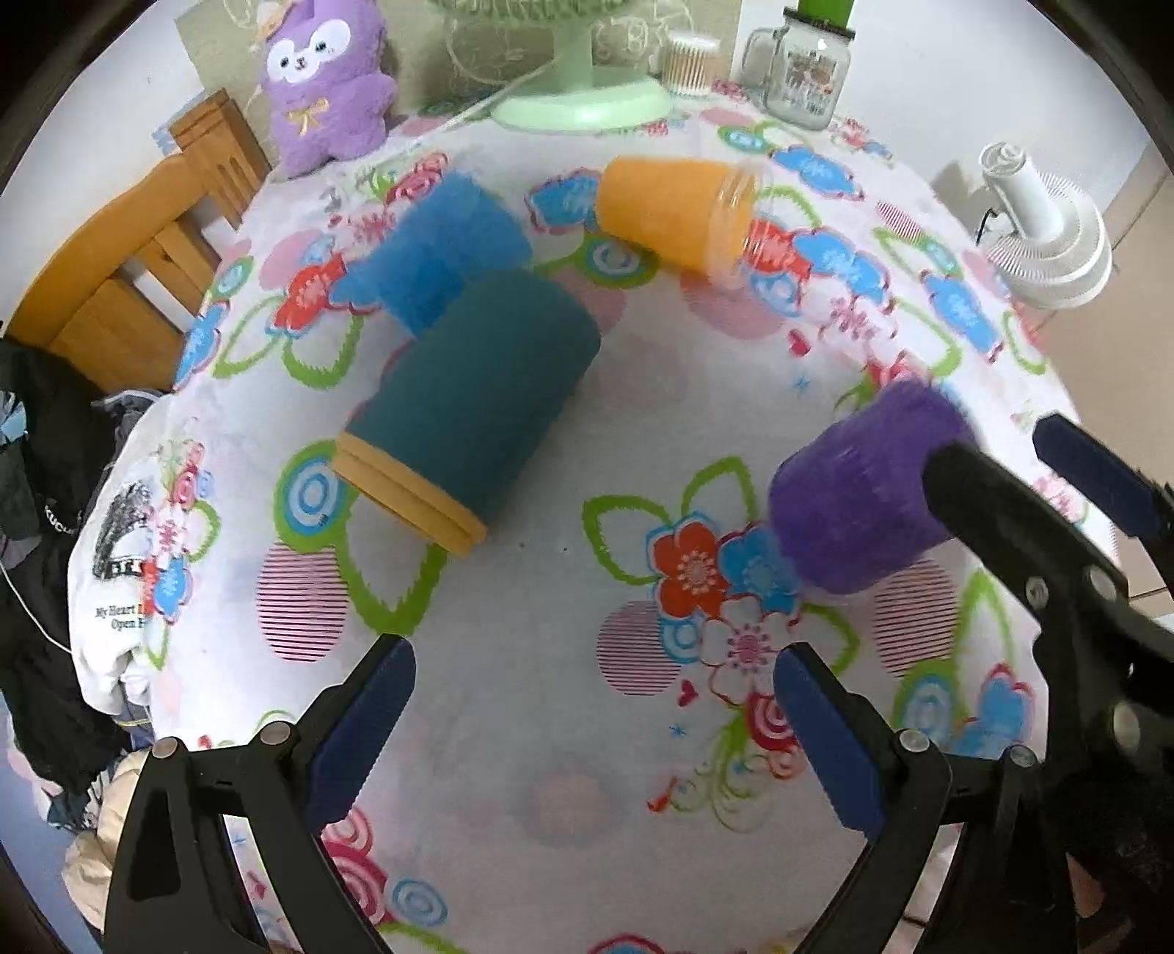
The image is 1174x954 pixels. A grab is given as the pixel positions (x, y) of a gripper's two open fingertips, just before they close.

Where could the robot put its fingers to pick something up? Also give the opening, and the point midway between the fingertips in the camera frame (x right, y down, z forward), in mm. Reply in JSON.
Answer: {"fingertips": [[591, 178], [745, 236]], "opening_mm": 90, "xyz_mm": [38, -159, 190]}

